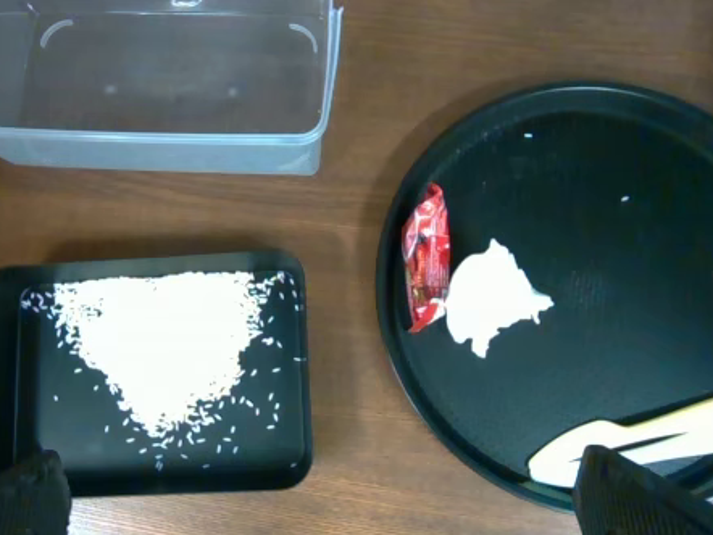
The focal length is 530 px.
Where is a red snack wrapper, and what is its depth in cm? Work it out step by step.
Pixel: (426, 231)
Edge pixels: (425, 199), (425, 326)
Span in the image = 326 - 199 = 127 px
Physical span: about 10.1 cm
Distance = focal length * physical span / span in the image = 530 * 10.1 / 127 = 42.1 cm
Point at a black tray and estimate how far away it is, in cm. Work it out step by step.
Pixel: (39, 408)
Edge pixels: (132, 260), (142, 493)
Span in the image = sqrt((142 - 132)^2 + (493 - 260)^2) = 233 px
Physical span: about 19.3 cm
Distance = focal length * physical span / span in the image = 530 * 19.3 / 233 = 43.9 cm
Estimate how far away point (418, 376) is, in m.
0.435
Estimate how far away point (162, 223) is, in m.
0.470
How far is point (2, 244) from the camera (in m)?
0.474
